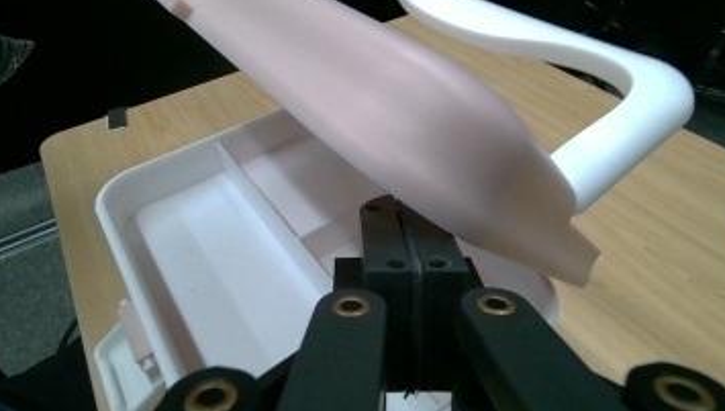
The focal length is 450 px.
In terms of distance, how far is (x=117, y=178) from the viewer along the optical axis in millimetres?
258

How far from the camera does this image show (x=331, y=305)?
70mm

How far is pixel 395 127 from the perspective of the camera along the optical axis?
81 mm

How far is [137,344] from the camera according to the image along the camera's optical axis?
190 mm

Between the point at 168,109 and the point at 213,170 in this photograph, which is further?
the point at 168,109

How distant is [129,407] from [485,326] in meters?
0.20

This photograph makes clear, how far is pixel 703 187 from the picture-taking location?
1.368 ft

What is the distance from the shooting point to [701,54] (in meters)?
1.61

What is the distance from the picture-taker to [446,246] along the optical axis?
0.282 feet

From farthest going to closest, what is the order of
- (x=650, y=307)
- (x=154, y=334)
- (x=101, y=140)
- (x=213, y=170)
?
(x=101, y=140), (x=650, y=307), (x=213, y=170), (x=154, y=334)

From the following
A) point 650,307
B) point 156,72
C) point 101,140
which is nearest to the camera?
point 650,307

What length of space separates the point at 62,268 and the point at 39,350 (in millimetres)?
237

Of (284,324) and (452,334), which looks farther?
(284,324)

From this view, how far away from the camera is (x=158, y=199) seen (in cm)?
28.1

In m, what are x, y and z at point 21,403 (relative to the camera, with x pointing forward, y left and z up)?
(0.366, 0.283, -0.164)

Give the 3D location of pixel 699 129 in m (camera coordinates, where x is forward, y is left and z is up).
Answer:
(1.478, -1.129, 0.254)

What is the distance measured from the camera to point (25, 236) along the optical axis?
1272mm

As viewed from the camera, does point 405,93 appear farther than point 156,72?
No

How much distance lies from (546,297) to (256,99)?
0.45m

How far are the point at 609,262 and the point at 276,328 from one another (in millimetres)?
284

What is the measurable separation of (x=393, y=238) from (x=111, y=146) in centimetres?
51.1

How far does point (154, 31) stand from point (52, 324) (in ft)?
2.75

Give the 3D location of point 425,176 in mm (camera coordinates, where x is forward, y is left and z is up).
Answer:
(81, -11, 5)
